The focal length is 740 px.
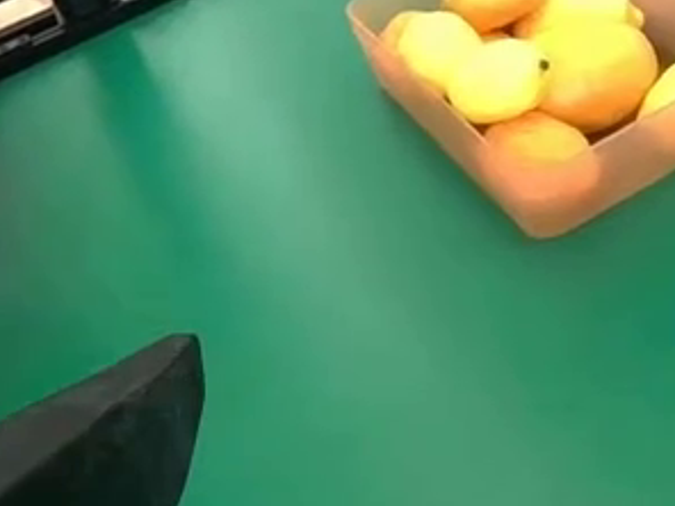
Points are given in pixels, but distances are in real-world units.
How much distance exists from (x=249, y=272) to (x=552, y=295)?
7.90 inches

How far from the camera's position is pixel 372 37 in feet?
1.745

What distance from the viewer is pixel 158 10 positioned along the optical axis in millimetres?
804

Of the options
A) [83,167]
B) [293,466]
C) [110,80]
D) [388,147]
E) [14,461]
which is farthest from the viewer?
[110,80]

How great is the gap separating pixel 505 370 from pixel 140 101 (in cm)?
44.4

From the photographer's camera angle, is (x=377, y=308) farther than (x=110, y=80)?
No

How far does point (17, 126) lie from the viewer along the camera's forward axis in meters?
0.721

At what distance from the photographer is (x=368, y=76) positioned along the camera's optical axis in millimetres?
619

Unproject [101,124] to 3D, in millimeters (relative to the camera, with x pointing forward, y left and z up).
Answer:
(683, 211, 116)

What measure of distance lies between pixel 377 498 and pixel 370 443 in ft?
0.100

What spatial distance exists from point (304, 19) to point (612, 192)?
0.381m

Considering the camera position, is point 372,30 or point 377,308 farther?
point 372,30

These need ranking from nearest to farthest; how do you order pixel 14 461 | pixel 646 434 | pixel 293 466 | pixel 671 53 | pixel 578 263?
pixel 14 461 < pixel 646 434 < pixel 293 466 < pixel 578 263 < pixel 671 53

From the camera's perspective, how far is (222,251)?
0.527m

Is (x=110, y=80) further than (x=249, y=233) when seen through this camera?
Yes

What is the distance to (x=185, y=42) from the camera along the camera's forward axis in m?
0.742

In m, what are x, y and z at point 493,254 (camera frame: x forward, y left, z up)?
(0.457, -0.097, -0.001)

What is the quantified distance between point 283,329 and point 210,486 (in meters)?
0.103

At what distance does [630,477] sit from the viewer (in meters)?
0.345

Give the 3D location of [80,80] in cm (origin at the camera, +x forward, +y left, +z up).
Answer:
(74.5, 25.0, 16.9)

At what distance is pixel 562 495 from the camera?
0.349 metres

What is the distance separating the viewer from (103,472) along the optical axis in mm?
81

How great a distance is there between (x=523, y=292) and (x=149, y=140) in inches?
14.31
